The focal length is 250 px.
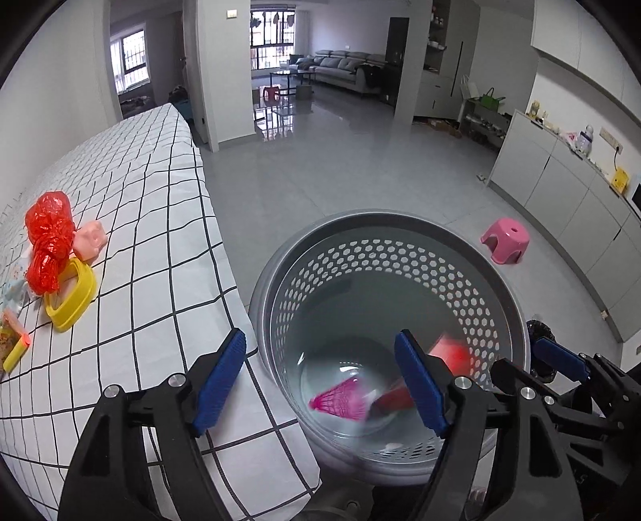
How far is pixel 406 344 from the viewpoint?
0.333 feet

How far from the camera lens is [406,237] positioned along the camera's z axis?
0.28 m

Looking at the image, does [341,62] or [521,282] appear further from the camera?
[341,62]

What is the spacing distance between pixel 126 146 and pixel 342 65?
17.448 feet

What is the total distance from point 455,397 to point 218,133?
2409mm

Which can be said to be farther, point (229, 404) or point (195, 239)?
point (195, 239)

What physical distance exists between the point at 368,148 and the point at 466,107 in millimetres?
2332

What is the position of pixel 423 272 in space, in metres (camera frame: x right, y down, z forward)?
(0.134, 0.006, 0.301)

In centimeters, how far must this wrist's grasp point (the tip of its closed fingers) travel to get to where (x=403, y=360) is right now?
4.8

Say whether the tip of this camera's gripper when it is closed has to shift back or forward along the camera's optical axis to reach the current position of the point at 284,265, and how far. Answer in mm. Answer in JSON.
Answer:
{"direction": "forward", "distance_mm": 80}

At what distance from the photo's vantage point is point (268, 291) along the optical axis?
187mm

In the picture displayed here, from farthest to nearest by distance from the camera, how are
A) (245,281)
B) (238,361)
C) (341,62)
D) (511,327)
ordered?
1. (341,62)
2. (245,281)
3. (511,327)
4. (238,361)

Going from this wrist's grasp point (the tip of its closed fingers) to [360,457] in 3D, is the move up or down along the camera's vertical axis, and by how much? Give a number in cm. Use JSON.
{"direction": "down", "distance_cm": 8.2}

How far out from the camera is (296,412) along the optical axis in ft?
0.40

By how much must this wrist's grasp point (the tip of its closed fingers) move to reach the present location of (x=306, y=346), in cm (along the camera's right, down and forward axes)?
(-1.9, 7.0, 19.1)

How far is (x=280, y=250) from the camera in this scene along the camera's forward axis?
0.713ft

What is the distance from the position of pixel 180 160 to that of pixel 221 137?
205.1 centimetres

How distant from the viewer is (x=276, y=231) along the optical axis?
1.28 meters

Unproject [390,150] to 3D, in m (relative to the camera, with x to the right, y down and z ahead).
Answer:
(0.659, -1.117, 2.069)

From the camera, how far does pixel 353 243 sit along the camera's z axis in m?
0.28

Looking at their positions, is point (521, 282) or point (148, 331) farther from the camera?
point (521, 282)

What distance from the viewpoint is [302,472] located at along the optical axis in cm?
9.7

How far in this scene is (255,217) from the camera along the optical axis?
4.418 ft

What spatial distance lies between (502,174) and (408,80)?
1.86 metres

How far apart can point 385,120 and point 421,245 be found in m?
3.20

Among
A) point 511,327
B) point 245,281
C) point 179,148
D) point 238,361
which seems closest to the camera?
point 238,361

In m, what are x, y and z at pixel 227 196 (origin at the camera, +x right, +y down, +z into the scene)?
(-0.601, -0.462, 1.468)
